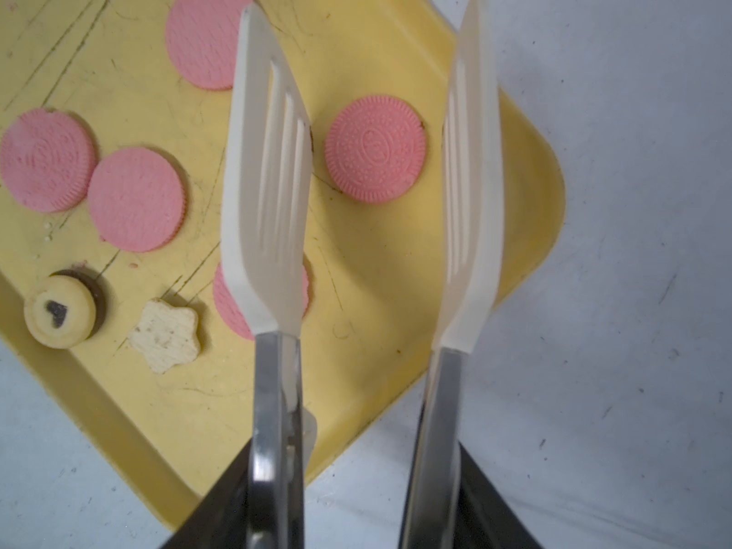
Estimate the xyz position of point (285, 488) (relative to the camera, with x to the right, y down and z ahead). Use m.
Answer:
(-0.017, 0.042, 0.064)

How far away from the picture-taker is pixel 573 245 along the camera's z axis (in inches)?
5.53

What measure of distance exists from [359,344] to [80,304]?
0.406 ft

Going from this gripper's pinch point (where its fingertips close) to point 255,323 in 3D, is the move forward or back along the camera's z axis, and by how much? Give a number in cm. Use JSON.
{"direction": "back", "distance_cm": 2.9}

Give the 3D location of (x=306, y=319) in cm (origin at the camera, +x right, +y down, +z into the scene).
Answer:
(-2.7, 1.9, 13.9)

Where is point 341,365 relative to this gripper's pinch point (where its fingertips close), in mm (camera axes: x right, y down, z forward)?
(-8, -12, 45)

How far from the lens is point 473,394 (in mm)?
143

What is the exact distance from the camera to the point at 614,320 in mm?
142

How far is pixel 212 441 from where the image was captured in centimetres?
14.1

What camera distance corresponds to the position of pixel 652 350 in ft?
0.469

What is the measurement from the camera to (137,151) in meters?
0.130

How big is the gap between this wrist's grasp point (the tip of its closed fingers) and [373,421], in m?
0.034

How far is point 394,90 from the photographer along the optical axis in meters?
0.134

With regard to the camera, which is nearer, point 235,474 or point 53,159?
point 235,474

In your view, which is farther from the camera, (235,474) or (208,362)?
(208,362)

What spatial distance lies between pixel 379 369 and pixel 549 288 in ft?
0.274

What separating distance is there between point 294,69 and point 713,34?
0.179 meters

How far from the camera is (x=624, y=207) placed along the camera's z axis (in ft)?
0.459

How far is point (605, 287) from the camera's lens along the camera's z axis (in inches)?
5.57

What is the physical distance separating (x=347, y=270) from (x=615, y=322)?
0.122 meters

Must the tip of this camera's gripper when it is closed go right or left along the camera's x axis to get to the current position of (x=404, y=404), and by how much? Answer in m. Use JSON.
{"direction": "right", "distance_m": 0.021}

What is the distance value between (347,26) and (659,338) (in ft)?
0.620

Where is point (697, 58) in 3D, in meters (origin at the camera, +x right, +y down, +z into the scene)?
(0.141, -0.086, 0.137)

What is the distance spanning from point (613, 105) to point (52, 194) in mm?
250

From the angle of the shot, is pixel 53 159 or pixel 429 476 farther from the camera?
pixel 53 159
